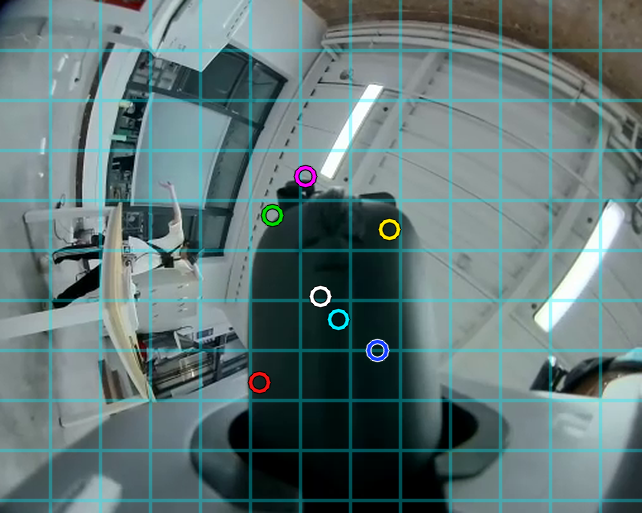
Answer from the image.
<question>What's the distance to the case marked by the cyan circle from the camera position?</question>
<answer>Roughly 0.059 metres.</answer>
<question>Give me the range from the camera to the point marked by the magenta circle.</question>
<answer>Roughly 2.801 metres.</answer>
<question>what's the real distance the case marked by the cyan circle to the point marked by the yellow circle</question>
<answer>Roughly 0.040 metres.</answer>
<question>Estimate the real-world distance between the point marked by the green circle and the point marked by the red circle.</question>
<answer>Roughly 3.391 metres.</answer>
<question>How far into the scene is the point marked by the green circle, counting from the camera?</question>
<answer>Roughly 3.268 metres.</answer>
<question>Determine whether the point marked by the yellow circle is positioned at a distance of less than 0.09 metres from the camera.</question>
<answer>Yep.</answer>
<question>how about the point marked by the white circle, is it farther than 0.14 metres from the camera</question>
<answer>Nope.</answer>
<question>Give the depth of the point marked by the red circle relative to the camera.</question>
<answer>Roughly 0.063 metres.</answer>
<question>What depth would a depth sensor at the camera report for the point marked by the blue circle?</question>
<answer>Roughly 0.056 metres.</answer>
